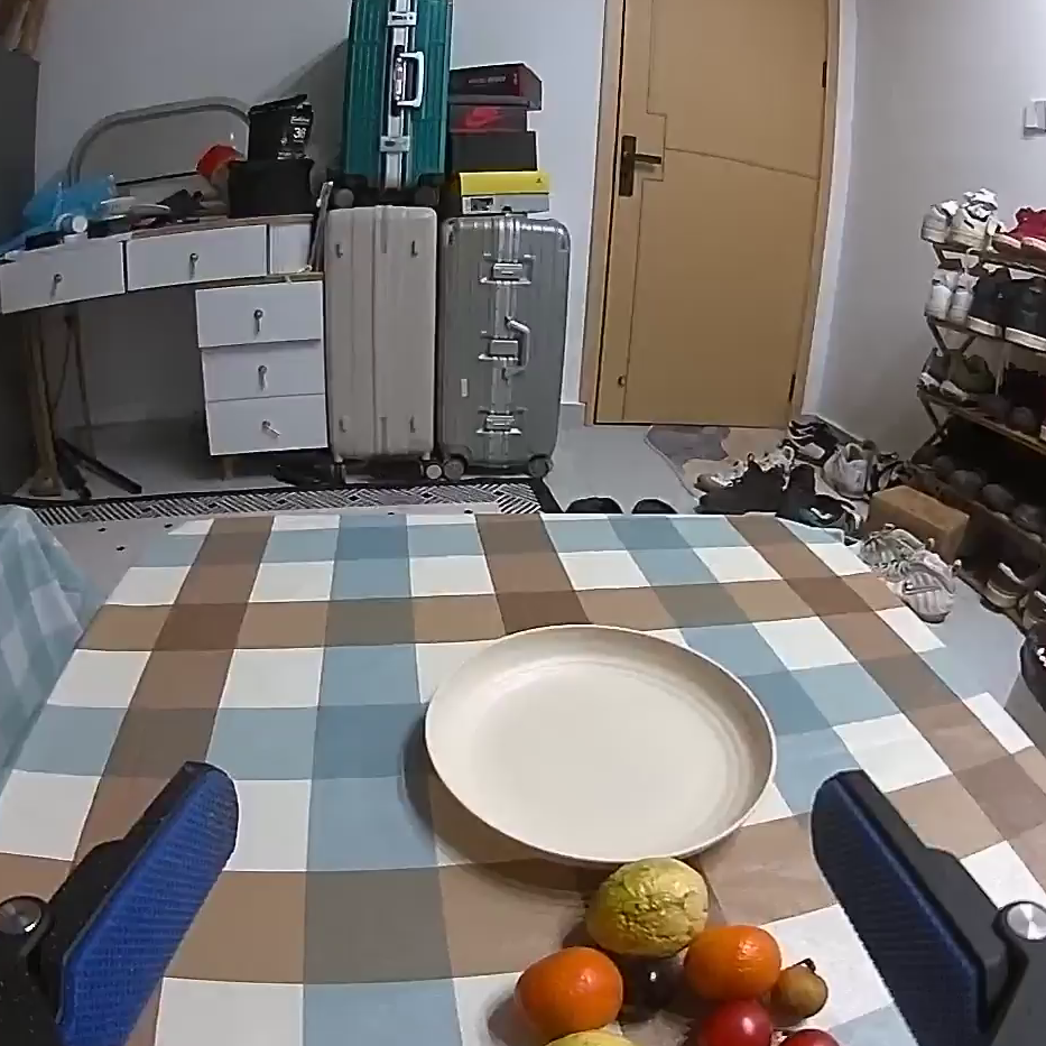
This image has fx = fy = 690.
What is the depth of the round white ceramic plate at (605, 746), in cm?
45.6
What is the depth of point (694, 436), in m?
2.84
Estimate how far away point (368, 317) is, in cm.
202.8
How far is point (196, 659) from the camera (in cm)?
52.0
